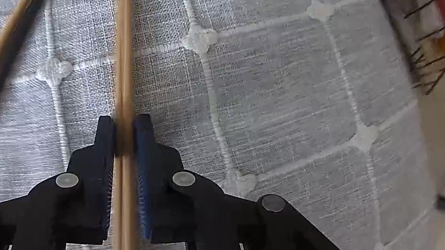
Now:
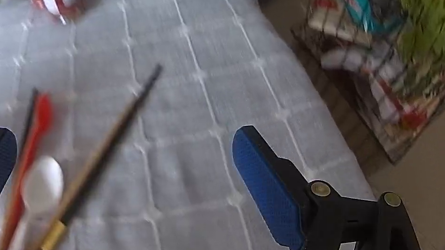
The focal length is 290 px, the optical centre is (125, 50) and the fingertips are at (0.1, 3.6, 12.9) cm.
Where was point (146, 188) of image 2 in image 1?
[59, 156]
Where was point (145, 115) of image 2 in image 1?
[56, 11]
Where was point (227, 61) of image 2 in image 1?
out of view
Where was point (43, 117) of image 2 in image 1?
out of view
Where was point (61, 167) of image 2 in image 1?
out of view
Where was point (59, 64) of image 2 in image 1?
out of view
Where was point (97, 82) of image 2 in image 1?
out of view
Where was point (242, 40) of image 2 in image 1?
out of view
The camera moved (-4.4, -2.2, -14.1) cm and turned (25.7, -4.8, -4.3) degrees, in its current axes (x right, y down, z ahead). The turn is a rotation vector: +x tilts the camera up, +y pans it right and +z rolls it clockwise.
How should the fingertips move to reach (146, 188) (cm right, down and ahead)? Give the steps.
Same point in image 1: (59, 156)
Lens distortion: large, but it mostly cancels out here
With the camera's turn undone = (59, 156) rotated by (-25.7, 4.8, 4.3) degrees = (51, 336)
Disparity in y = 336 − 188 = 148 px
Pixels from centre = 336 − 50 = 286 px
Depth = (focal length × move down − pixels from centre × move ahead) / disparity = (290 × (-2.2) − 286 × (-14.1)) / 148 = (-638 − (-4032.6)) / 148 = 3394.6 / 148 = 22.9 cm
Right of the camera ≈ 1.8 cm
Down from the camera ≈ 11.9 cm
From the fingertips = (right, down, depth) − fingertips = (1.8, 11.9, 22.9) − (0.1, 3.6, 12.9) = (1.7, 8.3, 10.0) cm
Is that point where the fingertips would close? no
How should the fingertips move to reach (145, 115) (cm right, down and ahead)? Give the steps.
Same point in image 1: (56, 11)
Lens distortion: small
With the camera's turn undone = (56, 11) rotated by (-25.7, 4.8, 4.3) degrees = (78, 140)
Disparity in x = 78 − 145 = -67 px
Pixels from centre = 78 − 125 = -47 px
Depth = (focal length × move right − pixels from centre × move ahead) / disparity = (290 × (-4.4) − (-47) × (-14.1)) / (-67) = (-1276 − 662.7) / (-67) = -1938.7 / (-67) = 28.9 cm
Right of the camera ≈ 2.0 cm
Down from the camera ≈ 6.7 cm
From the fingertips = (right, down, depth) − fingertips = (2.0, 6.7, 28.9) − (0.1, 3.6, 12.9) = (1.9, 3.1, 16.0) cm
Is that point where the fingertips would close? no
